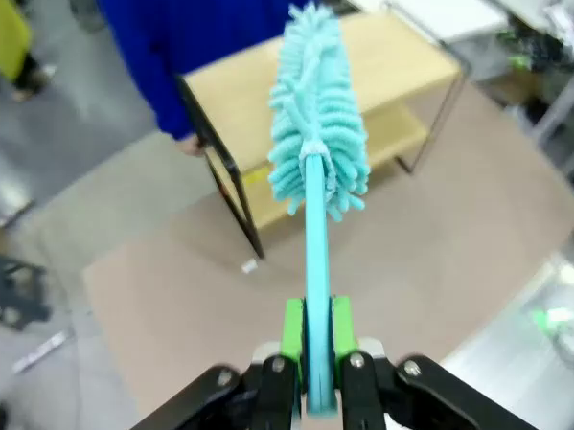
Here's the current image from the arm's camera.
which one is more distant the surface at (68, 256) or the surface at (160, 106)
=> The surface at (68, 256).
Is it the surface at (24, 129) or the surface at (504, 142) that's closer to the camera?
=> The surface at (504, 142).
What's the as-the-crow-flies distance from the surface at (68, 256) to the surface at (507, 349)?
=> 207.6 centimeters.
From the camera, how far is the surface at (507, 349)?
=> 73.4 centimeters.
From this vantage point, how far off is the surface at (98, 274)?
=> 71.8 centimeters.
